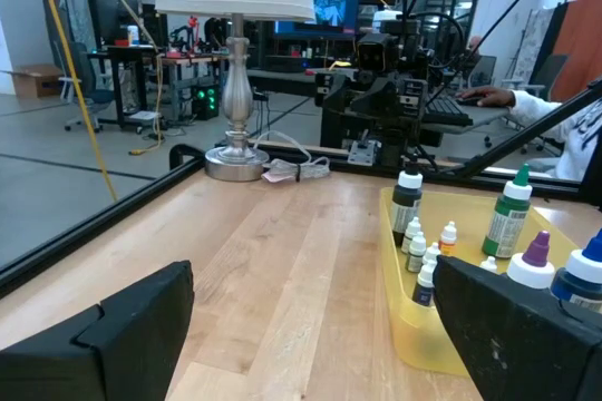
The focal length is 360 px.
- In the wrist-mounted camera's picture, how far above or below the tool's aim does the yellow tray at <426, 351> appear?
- 14.9 cm down
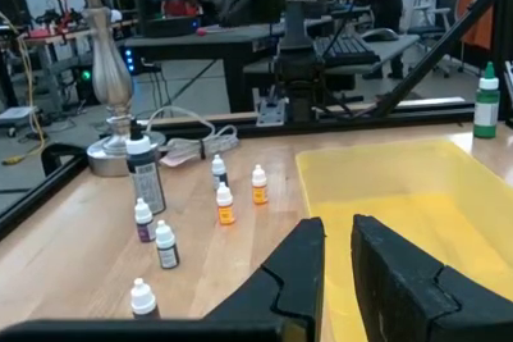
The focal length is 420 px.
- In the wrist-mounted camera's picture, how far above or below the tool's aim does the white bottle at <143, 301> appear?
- 16.4 cm down
